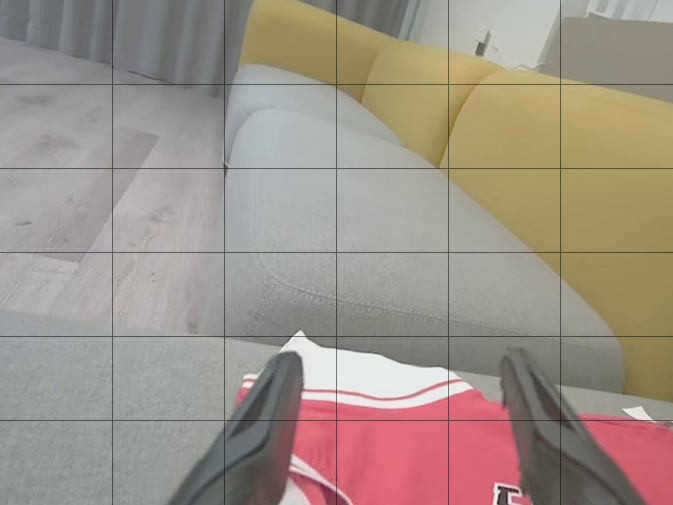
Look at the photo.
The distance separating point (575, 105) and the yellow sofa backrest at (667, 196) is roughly 0.4m.
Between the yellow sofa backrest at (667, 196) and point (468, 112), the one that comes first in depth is the yellow sofa backrest at (667, 196).
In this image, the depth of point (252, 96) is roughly 1.8m.
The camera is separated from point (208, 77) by 3.5m.
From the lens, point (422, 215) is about 0.8m away.
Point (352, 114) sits 1.9m from the camera.
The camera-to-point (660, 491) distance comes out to 0.3m.
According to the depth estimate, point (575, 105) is 1.1m from the camera.
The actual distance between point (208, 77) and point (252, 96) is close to 1.9m.
